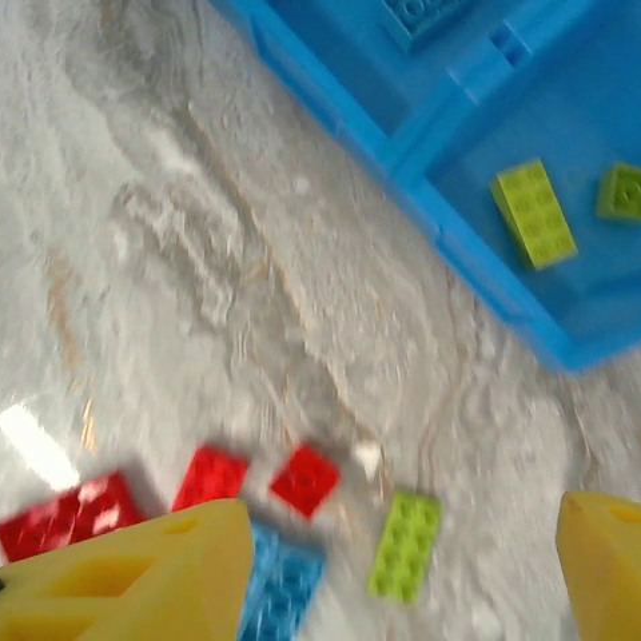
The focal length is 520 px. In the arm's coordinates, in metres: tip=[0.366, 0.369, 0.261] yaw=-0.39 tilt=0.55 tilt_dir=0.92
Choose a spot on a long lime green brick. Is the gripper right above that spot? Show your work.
Long lime green brick: pixel (413, 521)
Where the gripper would land: (341, 412)
Error right in the picture ≈ 0.043 m
Error up in the picture ≈ -0.069 m
Picture right, in the arm's axes = (cos(yaw), sin(yaw)) = (cos(-0.39), sin(-0.39)) = (0.925, -0.380)
Picture up, in the arm's axes = (-sin(yaw), cos(yaw)) = (0.380, 0.925)
Move = error right * picture right + error up * picture up = 0.043 * (0.925, -0.380) + (-0.069) * (0.380, 0.925) = (0.014, -0.080) m
New position = tip + move = (0.366, 0.369) + (0.014, -0.080) = (0.380, 0.289) m
Length of the move = sqrt(0.014^2 + (-0.080)^2) = 0.081 m
Lined up (within 0.02 m)? 0.081 >= 0.02, so no
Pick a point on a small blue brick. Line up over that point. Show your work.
Small blue brick: pixel (277, 617)
Where the gripper would land: (341, 412)
Error right in the picture ≈ -0.040 m
Error up in the picture ≈ -0.116 m
Picture right, in the arm's axes = (cos(yaw), sin(yaw)) = (cos(-0.39), sin(-0.39)) = (0.925, -0.380)
Picture up, in the arm's axes = (-sin(yaw), cos(yaw)) = (0.380, 0.925)
Move = error right * picture right + error up * picture up = -0.040 * (0.925, -0.380) + (-0.116) * (0.380, 0.925) = (-0.081, -0.092) m
New position = tip + move = (0.366, 0.369) + (-0.081, -0.092) = (0.285, 0.277) m
Length of the move = sqrt((-0.081)^2 + (-0.092)^2) = 0.123 m
Already lined up (within 0.02 m)? 0.123 >= 0.02, so no
